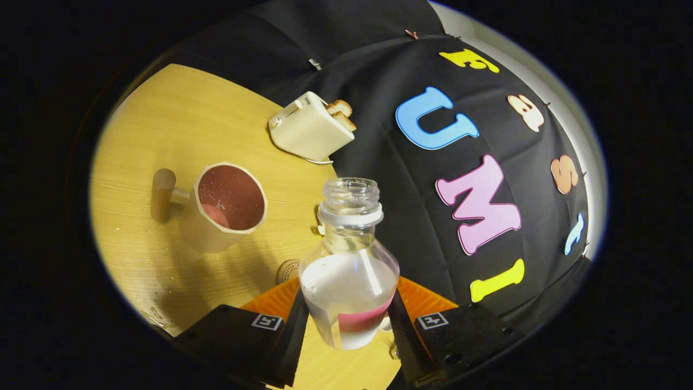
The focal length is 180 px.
> From the camera's point of view, is the uncapped bottle at (349,281) more than 20 centimetres away?
no
> In this picture, how far from the camera is the point at (394,112) (centimeters)? Just the number.
65.8
> The point at (242,174) vs the point at (455,116), which is nearer the lens?
point at (242,174)
> the depth at the point at (482,170) (centimeters)? Just the number.
53.4
> The point at (394,78) — depth (centimeters)? Just the number.
65.1
> i need the depth for the point at (453,262)
[centimeters] Just the number.
56.8
> Depth estimate for the point at (490,214), please. [centimeters] Just the number.
52.1
